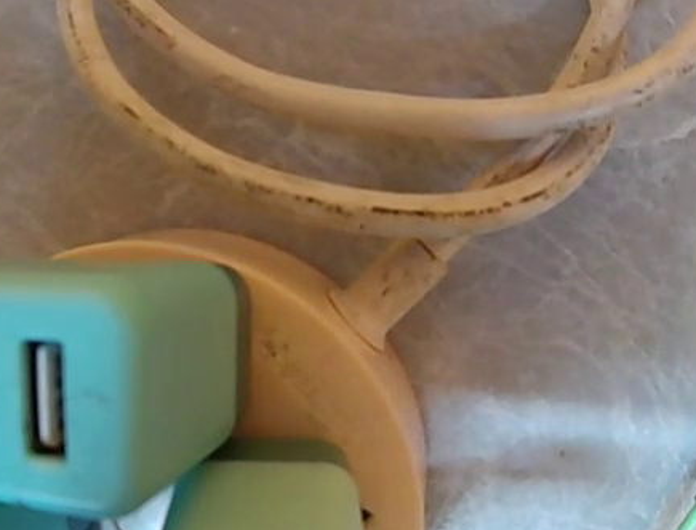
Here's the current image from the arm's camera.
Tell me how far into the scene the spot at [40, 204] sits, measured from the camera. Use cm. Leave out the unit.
13.8
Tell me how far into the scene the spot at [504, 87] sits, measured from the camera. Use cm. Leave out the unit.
12.6
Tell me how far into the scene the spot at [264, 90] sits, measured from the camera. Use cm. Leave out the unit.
12.0
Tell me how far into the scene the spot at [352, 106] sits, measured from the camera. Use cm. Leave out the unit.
11.4
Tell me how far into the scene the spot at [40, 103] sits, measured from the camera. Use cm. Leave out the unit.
13.5
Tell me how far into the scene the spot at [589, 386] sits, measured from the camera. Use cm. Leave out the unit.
13.0
